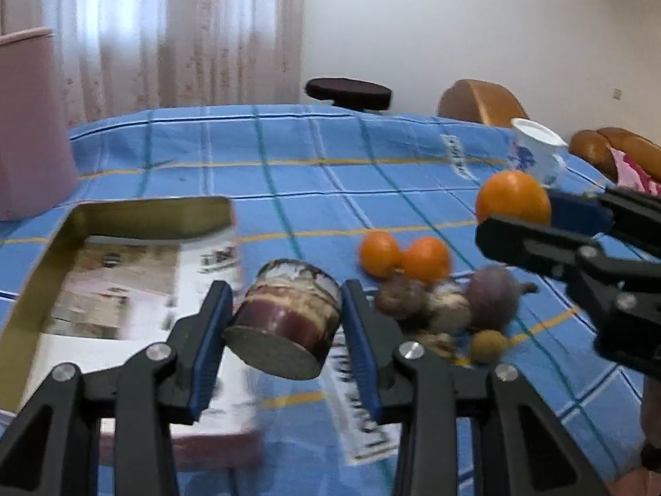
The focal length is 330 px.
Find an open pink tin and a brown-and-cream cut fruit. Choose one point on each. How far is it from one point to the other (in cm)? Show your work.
Open pink tin: pixel (208, 439), depth ≈ 10.5 cm
Brown-and-cream cut fruit: pixel (286, 316), depth ≈ 9.3 cm
Difference across the image ≈ 6.8 cm
Depth difference = 10.5 − 9.3 = 1.2 cm
Total distance = √(difference across the image² + depth difference²) = √(6.8² + 1.2²) = 6.9 cm
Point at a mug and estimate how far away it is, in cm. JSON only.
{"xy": [533, 150], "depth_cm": 40.1}
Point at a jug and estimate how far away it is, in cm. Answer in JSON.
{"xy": [10, 123], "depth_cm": 25.6}
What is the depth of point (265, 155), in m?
0.441
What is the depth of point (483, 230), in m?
0.111
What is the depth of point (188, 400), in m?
0.065
